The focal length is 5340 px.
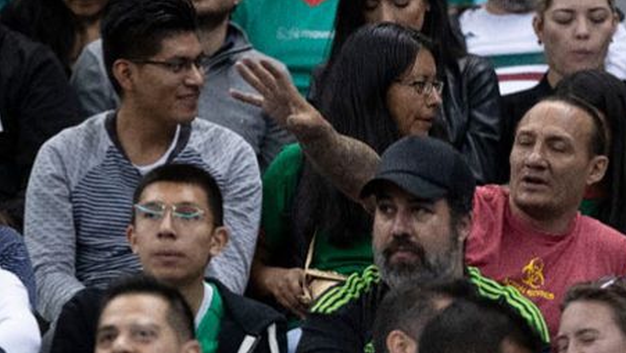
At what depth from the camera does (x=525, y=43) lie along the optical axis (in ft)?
61.8

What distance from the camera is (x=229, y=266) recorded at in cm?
1556

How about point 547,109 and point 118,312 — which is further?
point 547,109

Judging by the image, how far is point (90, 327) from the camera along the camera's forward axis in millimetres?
14015

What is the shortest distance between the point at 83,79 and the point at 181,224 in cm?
380

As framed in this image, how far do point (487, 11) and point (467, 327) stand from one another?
6.79 m

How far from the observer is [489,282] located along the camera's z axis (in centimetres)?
1432

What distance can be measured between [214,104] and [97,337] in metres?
4.65

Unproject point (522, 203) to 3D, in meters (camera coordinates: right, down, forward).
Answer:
(0.60, 0.08, 15.21)

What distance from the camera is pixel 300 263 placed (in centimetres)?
1625

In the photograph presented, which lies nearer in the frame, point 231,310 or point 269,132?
point 231,310

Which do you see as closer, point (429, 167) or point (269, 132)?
point (429, 167)

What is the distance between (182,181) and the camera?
574 inches

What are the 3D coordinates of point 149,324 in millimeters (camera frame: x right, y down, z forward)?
(-391, 353, 12769)

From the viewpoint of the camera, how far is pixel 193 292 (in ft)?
47.3

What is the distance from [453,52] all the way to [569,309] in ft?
13.7

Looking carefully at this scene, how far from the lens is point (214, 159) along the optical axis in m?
16.0

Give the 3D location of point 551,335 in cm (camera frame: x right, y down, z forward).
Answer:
(66, 44, 1486)

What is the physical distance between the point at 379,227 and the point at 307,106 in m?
0.96

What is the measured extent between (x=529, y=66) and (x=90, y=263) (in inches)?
132

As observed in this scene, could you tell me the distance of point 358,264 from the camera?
15877mm
